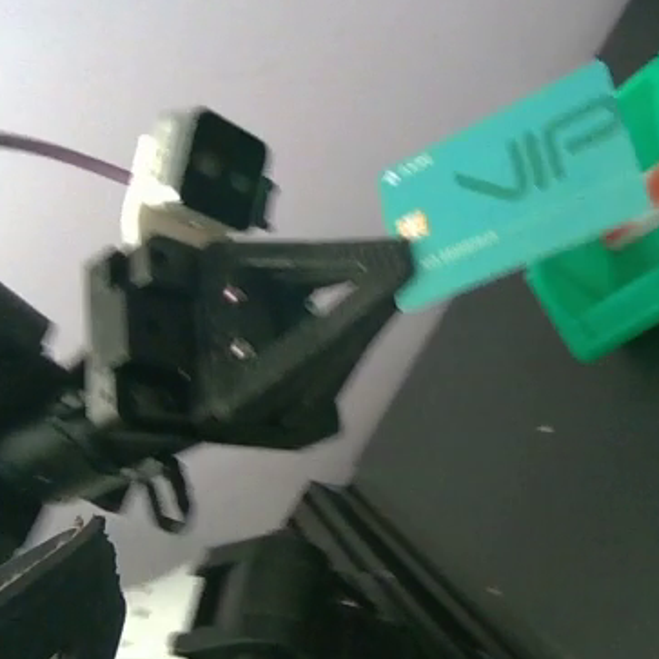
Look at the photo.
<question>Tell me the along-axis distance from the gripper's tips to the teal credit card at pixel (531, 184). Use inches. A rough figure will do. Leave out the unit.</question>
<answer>5</answer>
